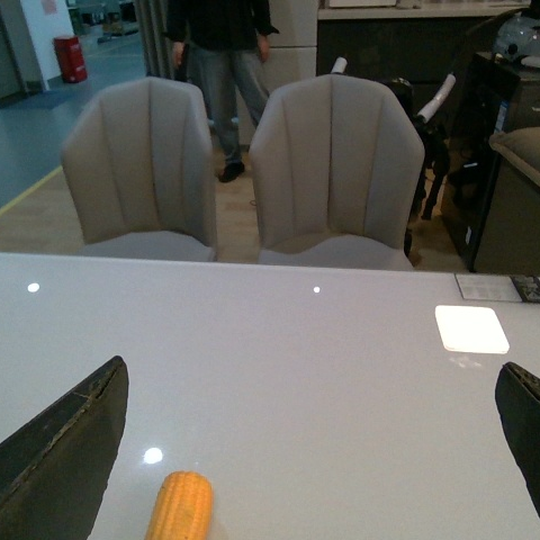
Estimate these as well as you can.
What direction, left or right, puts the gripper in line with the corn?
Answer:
left
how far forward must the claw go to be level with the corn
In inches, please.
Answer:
~5.9 inches
